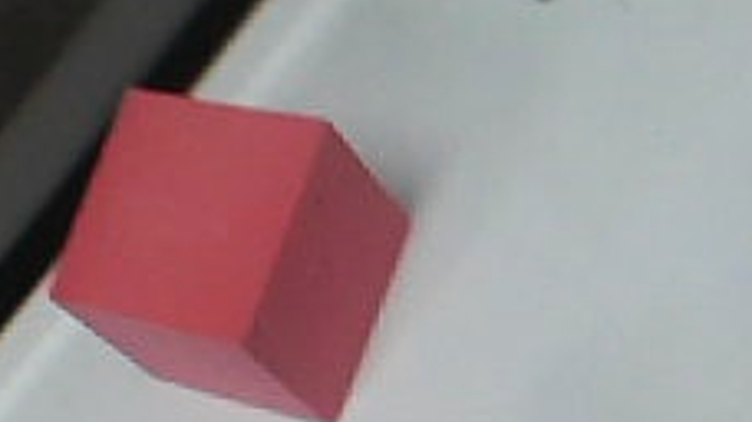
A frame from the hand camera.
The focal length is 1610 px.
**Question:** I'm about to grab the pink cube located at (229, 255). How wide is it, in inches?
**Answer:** Close to 3.2 inches.

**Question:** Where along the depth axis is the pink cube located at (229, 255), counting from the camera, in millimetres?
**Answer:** 383 millimetres from the camera.

